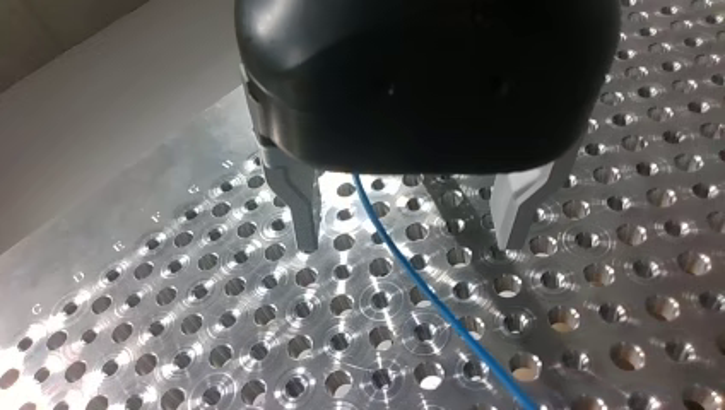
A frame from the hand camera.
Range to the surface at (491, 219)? 19.0 centimeters
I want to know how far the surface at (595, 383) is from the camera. 14.5 centimeters
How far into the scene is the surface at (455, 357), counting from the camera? 15.9 centimeters
